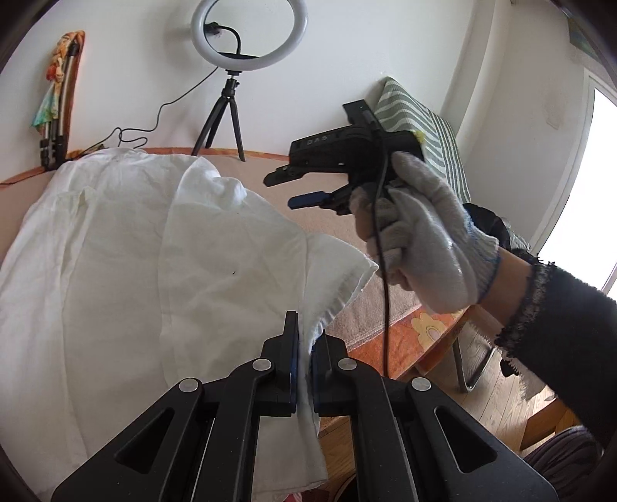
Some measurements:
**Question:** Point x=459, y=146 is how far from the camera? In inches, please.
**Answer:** 39.6 in

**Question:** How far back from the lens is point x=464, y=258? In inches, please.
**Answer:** 6.9 in

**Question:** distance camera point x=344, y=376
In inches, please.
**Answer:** 2.9 in

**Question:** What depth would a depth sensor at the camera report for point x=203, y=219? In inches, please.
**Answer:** 10.0 in

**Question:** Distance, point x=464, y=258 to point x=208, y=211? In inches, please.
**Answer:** 11.1 in

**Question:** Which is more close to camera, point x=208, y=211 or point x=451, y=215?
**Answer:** point x=451, y=215

